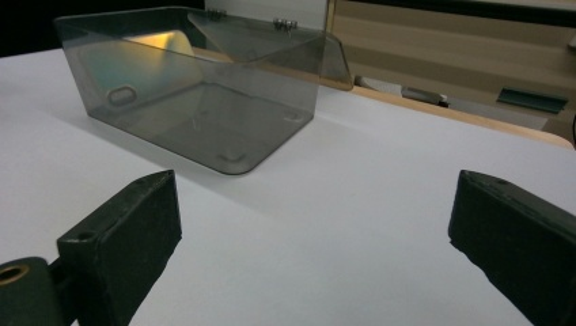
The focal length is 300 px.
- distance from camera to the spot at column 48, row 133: 29.6 centimeters
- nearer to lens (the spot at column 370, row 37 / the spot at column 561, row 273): the spot at column 561, row 273
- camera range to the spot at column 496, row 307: 17.1 centimeters
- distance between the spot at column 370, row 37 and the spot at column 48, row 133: 133.4 centimeters
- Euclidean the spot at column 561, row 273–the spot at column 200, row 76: 21.2 centimeters
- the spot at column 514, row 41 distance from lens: 108.4 centimeters
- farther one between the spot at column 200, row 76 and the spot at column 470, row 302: the spot at column 200, row 76
